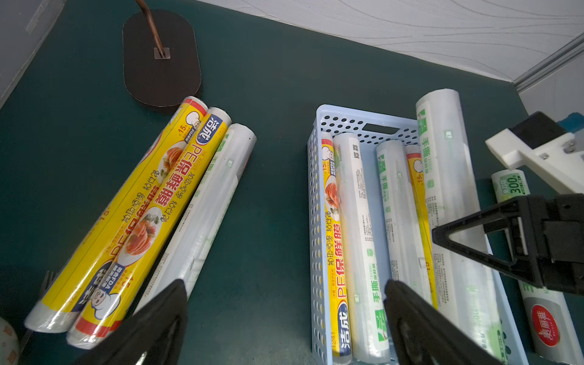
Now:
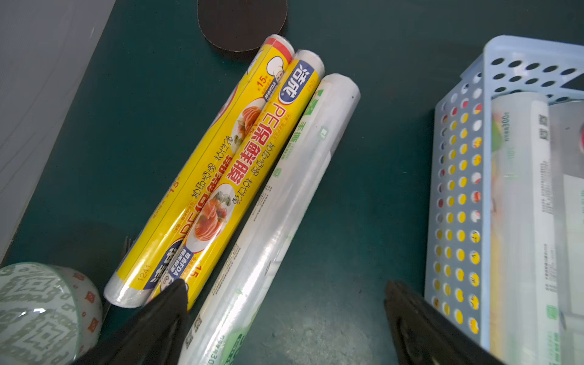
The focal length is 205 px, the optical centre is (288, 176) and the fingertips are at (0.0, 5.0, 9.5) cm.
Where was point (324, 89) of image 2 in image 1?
[229, 134]
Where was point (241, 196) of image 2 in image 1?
[168, 215]
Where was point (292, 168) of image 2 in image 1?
[209, 189]
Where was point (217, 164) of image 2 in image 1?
[145, 193]
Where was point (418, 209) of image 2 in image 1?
[302, 209]
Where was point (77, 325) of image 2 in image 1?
out of view
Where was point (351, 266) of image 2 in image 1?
[260, 257]
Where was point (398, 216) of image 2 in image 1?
[290, 216]
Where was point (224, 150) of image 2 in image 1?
[152, 181]
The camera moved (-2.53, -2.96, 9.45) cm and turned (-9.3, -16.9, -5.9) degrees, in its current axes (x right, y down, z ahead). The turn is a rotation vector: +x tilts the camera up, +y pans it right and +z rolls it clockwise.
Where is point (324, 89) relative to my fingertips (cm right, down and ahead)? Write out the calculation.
In image 1: (229, 134)
Lens distortion: small
With the camera's turn undone = (229, 134) rotated by (9.3, 16.9, 5.9) degrees = (296, 97)
Shift in x = 296 - 324 = -28 px
Pixels from centre = 296 - 288 = 8 px
Depth = (focal length · move right - pixels from centre · move ahead) / shift = (205 · (-2.53) - 8 · 9.45) / (-28) = (-518.65 - 75.6) / (-28) = -594.25 / (-28) = 21.2 cm
Right of the camera ≈ 3.7 cm
Down from the camera ≈ -8.4 cm
From the fingertips = (right, down, depth) - fingertips = (3.7, -8.4, 21.2) - (0.0, 5.0, 9.5) = (3.7, -13.4, 11.7) cm
Would the fingertips close on that exact spot? no
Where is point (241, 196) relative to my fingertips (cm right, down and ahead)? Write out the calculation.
In image 1: (168, 215)
Lens distortion: small, but non-square pixels can throw off triangulation
Depth ≈ 20.4 cm
Right of the camera = (x - centre x) · depth / focal length = (241 - 288) · 20.4 / 205 = -4.7 cm
Down from the camera = (y - centre y) · depth / focal length = (196 - 176) · 20.4 / 205 = 2.0 cm
From the fingertips = (right, down, depth) - fingertips = (-4.7, 2.0, 20.4) - (0.0, 5.0, 9.5) = (-4.7, -3.0, 10.9) cm
Would the fingertips close on that exact spot? no
